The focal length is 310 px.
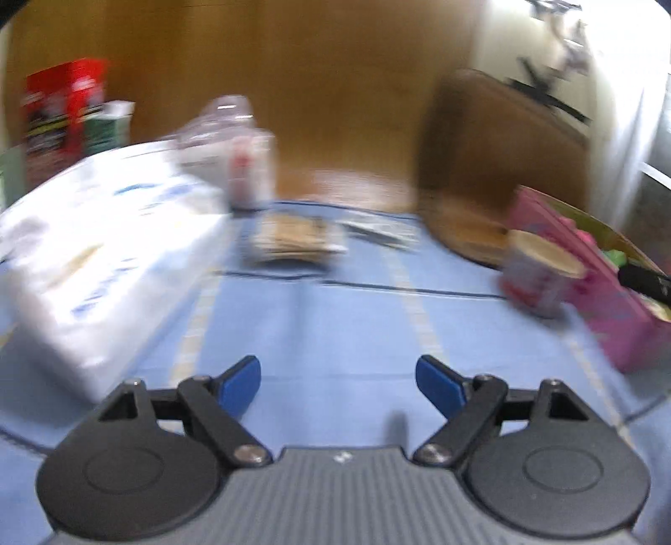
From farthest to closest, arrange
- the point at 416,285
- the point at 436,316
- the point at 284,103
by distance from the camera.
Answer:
the point at 284,103 → the point at 416,285 → the point at 436,316

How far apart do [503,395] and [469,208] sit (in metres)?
0.40

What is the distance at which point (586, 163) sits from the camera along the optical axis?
41.2 centimetres

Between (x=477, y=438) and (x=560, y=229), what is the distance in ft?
1.14

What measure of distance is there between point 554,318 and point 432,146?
28.7 cm

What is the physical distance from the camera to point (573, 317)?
261 mm

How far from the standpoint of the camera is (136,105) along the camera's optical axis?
30.1 cm

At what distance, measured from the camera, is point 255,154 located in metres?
0.29

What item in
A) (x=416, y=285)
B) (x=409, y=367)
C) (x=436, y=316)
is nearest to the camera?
(x=409, y=367)

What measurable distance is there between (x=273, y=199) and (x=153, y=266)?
0.23m

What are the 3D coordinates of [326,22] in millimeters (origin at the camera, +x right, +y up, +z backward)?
(-20, 333, -288)

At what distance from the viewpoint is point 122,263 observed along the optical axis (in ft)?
0.41

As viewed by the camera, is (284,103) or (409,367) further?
(284,103)

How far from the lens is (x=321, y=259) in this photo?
243mm

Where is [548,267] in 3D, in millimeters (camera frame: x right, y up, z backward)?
(180, 16, -229)

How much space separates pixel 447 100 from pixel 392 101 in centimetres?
8.0

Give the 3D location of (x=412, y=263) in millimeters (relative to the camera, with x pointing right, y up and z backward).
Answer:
(66, 21, -288)

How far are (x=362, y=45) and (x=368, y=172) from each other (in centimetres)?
18.4

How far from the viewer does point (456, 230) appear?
1.211ft

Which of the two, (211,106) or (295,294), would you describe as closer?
(295,294)

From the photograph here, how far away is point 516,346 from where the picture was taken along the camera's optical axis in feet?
0.70

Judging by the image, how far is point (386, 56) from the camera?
327 mm

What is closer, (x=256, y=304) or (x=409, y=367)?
(x=409, y=367)
